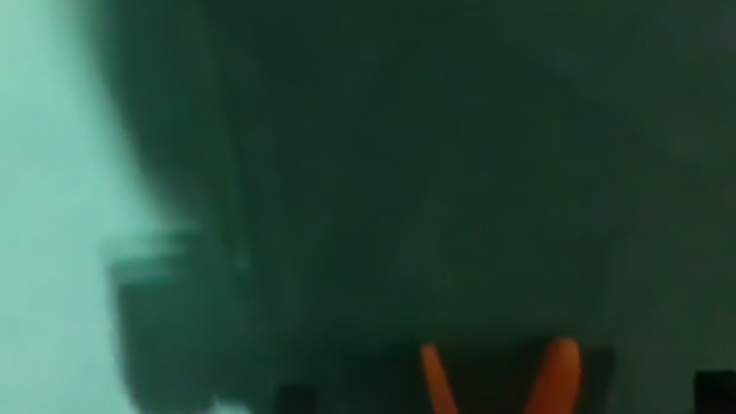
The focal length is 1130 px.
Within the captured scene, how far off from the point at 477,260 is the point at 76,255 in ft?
0.25

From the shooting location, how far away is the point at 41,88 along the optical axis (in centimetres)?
19.8

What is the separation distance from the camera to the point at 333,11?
0.20 metres

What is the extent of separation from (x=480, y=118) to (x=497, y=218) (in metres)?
0.02

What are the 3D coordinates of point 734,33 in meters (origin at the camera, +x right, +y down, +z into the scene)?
(0.066, -0.031, 0.205)

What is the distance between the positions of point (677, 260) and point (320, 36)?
0.08m

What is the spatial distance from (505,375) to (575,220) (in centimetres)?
3.5

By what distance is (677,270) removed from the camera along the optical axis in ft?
0.73

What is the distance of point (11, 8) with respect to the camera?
7.55 inches

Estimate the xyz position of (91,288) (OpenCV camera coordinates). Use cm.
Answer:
(-5.2, 1.5, 21.3)

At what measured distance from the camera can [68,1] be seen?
0.19 m

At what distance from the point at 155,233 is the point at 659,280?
0.10 metres

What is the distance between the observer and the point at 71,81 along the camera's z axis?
198mm

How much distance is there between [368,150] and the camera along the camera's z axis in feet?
0.68

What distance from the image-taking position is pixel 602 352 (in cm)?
22.7

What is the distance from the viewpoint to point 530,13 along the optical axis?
0.20 meters

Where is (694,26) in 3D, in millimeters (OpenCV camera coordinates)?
(58, -32, 204)

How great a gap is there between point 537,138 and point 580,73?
0.01 metres
